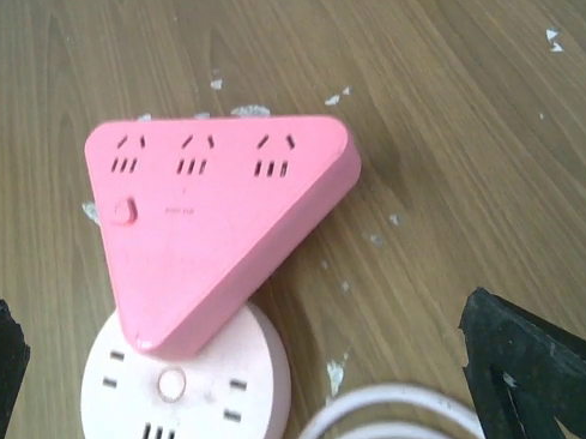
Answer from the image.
From the wrist camera's point of view, how high or low is the socket @ (223, 398) relative to the gripper's aim? Use centimetres. Use signs: + is down.
Answer:
11.3
Forward distance along the approach axis, fingertips to the socket @ (223, 398)? Use centimetres.
Answer:
6.8
how far left or right do the fingers have to go to be in line with the socket @ (223, 398)
Use centimetres. Use signs: + is right.
Answer:
-0.8
